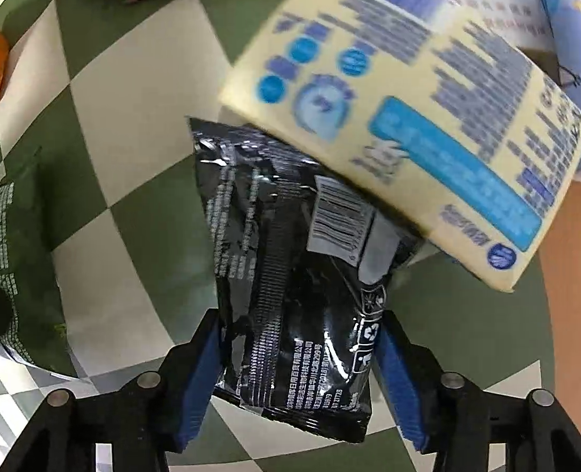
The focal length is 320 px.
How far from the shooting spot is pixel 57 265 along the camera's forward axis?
156 millimetres

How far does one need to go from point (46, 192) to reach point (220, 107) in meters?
0.12

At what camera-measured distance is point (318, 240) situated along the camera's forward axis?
0.306 feet

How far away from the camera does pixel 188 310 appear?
14.5 centimetres

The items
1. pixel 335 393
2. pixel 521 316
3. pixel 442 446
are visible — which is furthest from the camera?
pixel 521 316

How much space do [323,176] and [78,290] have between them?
0.505ft

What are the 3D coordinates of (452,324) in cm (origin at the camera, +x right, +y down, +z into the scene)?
(7.1, 3.9, 12.7)

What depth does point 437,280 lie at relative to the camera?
0.12m

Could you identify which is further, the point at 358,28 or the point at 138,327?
the point at 138,327

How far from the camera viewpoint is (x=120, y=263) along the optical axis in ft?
0.48

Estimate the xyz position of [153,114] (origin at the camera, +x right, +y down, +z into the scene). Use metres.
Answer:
(-0.063, -0.055, 0.133)

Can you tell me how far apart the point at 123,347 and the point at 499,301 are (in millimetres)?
192

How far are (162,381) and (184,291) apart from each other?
0.08 metres

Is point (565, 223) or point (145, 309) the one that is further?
point (145, 309)

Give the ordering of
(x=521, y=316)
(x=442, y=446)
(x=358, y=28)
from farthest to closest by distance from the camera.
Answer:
(x=521, y=316), (x=358, y=28), (x=442, y=446)

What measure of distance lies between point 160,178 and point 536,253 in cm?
17.4

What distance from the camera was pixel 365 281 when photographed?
0.304 feet

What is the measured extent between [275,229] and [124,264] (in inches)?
3.74

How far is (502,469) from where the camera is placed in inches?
5.28

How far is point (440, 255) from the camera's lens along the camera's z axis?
123 millimetres

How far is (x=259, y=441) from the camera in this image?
0.15 m

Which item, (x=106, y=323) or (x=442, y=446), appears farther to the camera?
(x=106, y=323)

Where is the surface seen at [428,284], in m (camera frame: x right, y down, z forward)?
(0.057, 0.021, 0.126)
